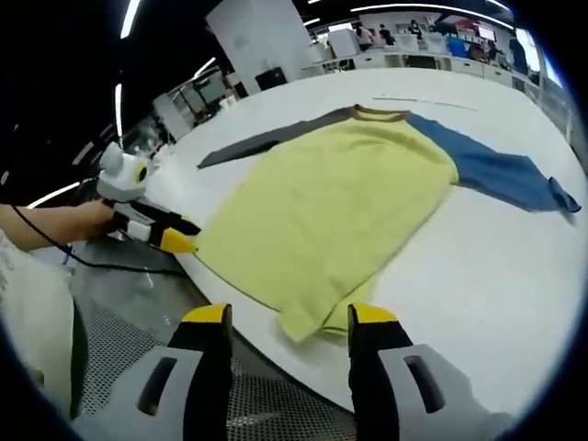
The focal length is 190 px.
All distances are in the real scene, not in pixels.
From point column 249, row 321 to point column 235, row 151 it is 42.6 centimetres.
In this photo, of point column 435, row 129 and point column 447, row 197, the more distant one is point column 435, row 129.
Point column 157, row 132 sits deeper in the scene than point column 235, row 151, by 409.8 centimetres.
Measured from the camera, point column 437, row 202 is 16.1 centimetres away.
